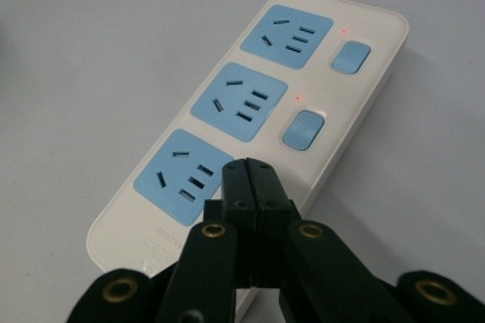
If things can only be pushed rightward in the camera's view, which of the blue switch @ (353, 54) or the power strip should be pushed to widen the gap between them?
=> the blue switch
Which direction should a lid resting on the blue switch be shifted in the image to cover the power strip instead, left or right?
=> left
